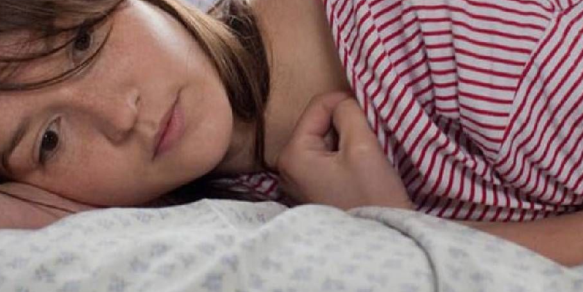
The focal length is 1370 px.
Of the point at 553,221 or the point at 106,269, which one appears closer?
the point at 106,269

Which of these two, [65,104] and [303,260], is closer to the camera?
[303,260]

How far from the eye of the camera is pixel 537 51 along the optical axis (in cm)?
109

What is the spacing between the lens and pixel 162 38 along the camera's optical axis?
118 cm

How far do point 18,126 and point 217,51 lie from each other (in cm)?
20

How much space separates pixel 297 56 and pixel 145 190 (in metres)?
0.20

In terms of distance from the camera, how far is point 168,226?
1006 mm

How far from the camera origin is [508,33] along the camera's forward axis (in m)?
1.10

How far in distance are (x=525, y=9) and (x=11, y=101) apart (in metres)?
0.42

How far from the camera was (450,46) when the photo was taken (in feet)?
3.67

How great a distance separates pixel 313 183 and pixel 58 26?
25 cm

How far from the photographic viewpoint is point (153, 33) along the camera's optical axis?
118cm

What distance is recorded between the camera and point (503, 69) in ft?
3.57

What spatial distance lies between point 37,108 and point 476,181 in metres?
0.37

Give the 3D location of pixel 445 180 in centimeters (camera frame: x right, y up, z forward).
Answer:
(13, -3, 113)

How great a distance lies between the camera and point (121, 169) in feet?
3.80

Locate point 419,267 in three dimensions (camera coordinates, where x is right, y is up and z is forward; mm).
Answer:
(82, -78, 870)

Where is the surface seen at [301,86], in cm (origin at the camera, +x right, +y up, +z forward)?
(1, 6, 128)

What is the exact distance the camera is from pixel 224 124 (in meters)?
1.18

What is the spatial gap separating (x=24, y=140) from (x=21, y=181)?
0.06 m

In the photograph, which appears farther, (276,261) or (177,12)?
(177,12)
